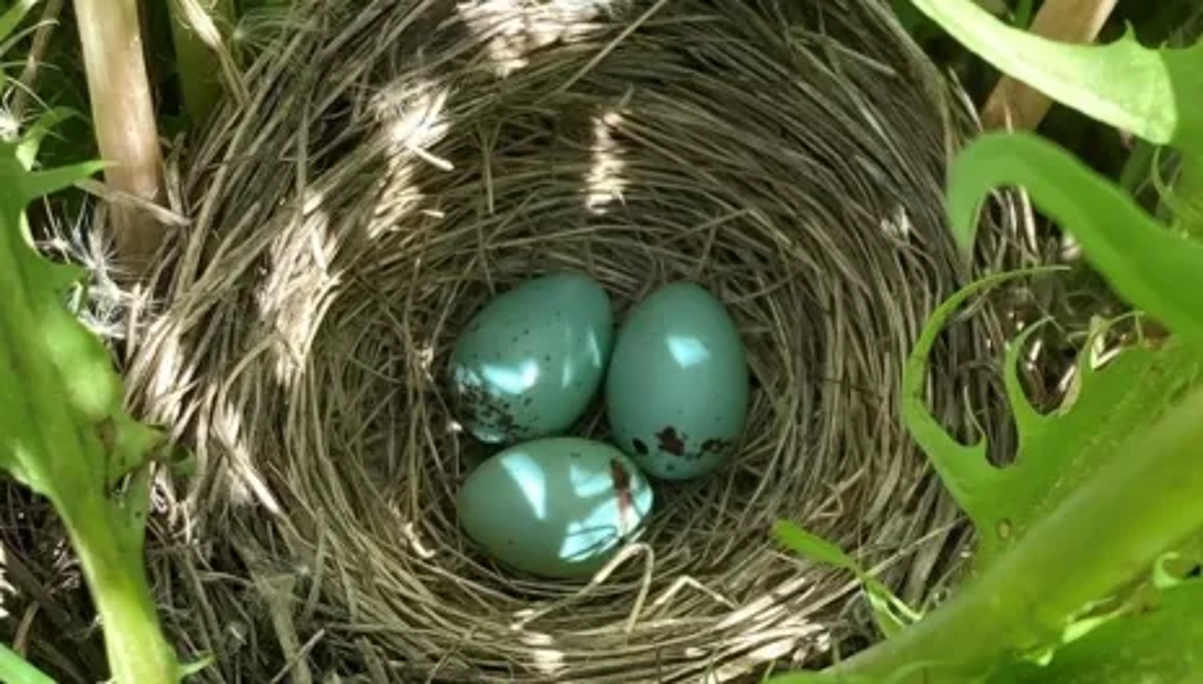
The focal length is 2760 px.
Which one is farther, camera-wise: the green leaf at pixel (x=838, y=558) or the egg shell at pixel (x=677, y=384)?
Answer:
the egg shell
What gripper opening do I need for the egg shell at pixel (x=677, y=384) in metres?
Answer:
0.019 metres
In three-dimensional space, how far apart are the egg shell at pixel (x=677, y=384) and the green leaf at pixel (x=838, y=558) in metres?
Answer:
0.110 metres
